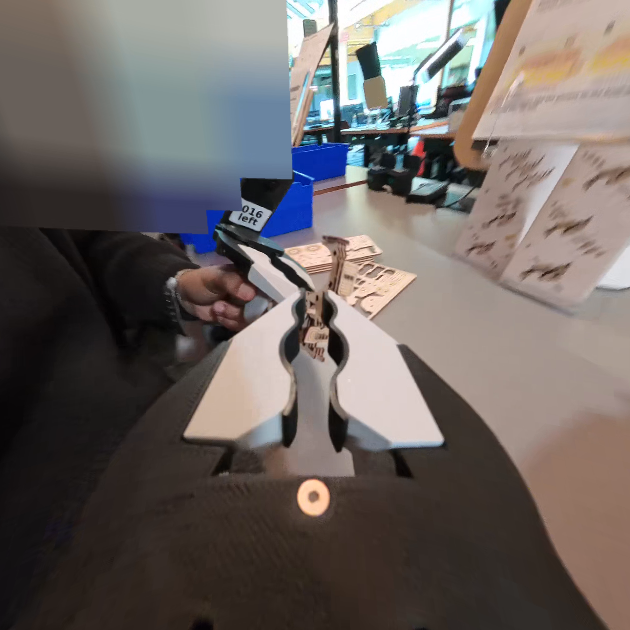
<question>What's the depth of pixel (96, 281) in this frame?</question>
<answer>33 centimeters.</answer>
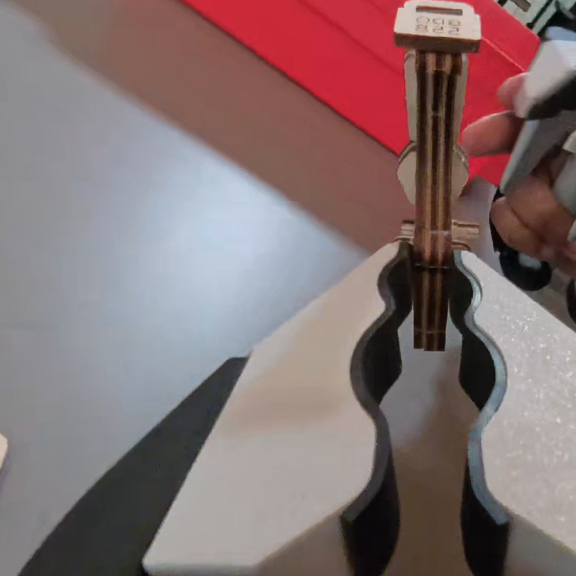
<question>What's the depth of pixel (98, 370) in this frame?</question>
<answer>20 centimeters.</answer>
